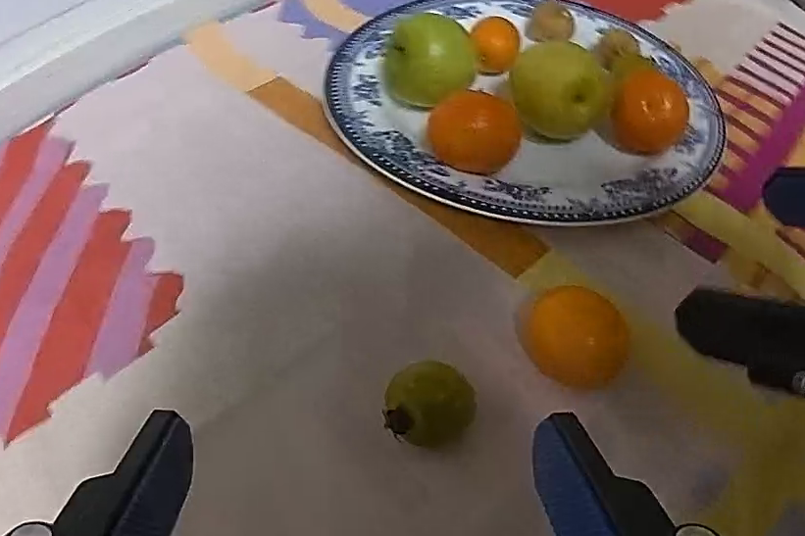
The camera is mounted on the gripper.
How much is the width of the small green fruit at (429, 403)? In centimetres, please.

2.9 centimetres

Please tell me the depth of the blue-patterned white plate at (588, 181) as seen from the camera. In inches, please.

10.3 inches

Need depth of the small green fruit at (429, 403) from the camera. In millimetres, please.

180 millimetres

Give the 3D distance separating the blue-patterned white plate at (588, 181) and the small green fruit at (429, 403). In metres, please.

0.141 metres

